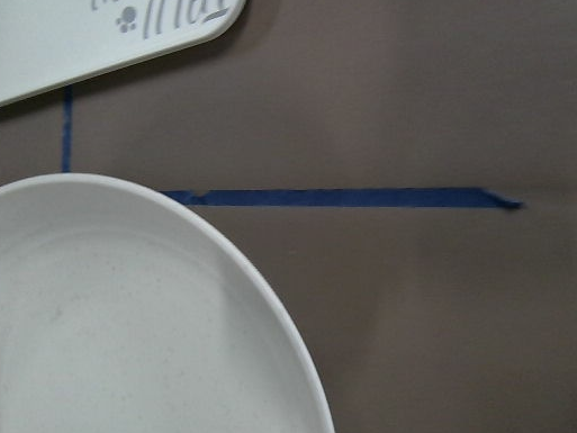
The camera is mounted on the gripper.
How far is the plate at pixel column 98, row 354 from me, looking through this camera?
0.204 m.

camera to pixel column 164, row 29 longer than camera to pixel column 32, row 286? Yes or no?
Yes.

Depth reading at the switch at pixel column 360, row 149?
Not in frame.

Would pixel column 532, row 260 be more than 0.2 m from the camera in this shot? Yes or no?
Yes.

